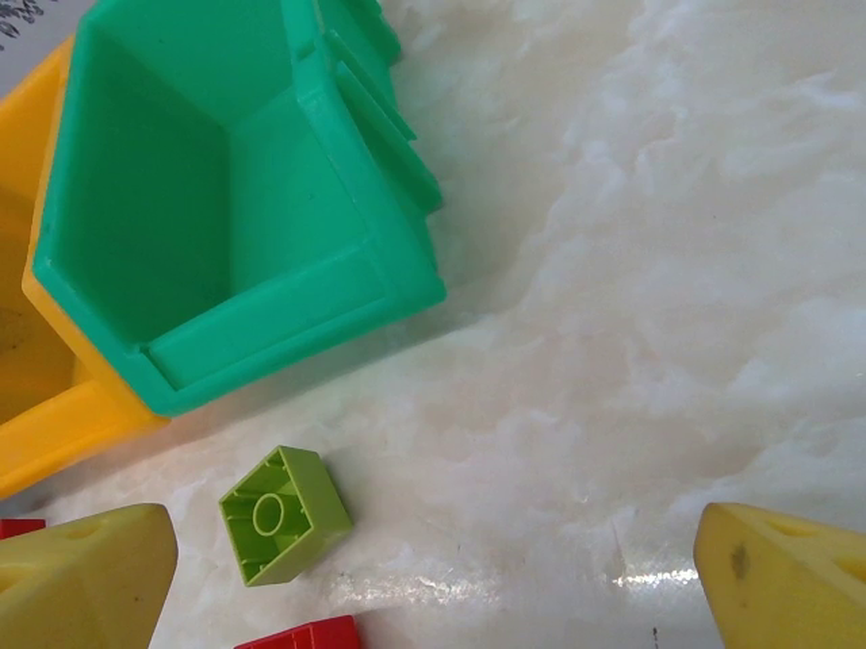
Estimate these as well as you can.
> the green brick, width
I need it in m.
roughly 0.04 metres
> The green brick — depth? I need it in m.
0.17 metres, roughly.
